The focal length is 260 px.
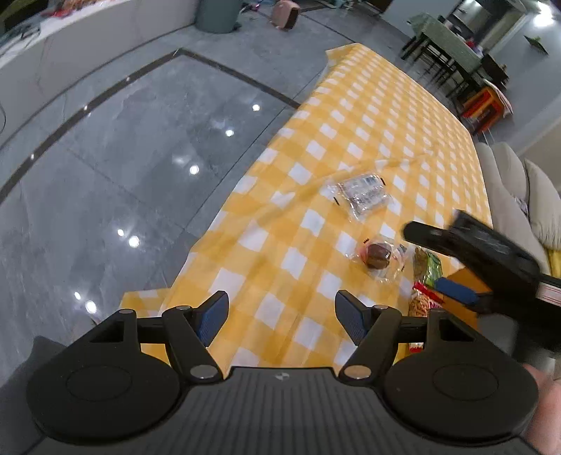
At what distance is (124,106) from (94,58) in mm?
382

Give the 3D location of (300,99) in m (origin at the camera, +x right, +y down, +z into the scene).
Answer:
(0.087, -0.614, 1.089)

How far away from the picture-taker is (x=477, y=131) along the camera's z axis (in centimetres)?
208.5

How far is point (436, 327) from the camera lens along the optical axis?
7.3 cm

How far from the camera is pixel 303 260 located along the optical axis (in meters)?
0.287

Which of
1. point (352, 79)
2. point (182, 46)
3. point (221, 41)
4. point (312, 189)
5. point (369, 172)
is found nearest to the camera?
point (312, 189)

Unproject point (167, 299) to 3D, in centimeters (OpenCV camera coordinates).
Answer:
(-10.4, 5.9, 21.6)

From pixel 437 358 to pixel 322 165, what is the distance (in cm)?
33.4

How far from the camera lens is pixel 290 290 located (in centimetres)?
26.6

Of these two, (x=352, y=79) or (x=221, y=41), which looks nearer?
(x=352, y=79)

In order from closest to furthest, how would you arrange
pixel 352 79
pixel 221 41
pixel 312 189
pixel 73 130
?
pixel 312 189, pixel 352 79, pixel 73 130, pixel 221 41

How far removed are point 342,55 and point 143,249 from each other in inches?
35.45

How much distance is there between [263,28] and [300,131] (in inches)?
63.60

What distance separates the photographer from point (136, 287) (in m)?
0.558

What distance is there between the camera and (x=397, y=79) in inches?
27.29

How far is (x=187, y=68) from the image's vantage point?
3.091 ft

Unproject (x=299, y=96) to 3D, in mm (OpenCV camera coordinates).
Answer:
(83, -638, 1099)

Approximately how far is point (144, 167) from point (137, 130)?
0.552 ft

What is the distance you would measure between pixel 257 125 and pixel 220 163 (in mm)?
247

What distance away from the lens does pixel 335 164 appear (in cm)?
37.4

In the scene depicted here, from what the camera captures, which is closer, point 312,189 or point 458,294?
point 458,294

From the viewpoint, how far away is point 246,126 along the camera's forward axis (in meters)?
0.896

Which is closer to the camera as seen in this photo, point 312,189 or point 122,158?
point 312,189
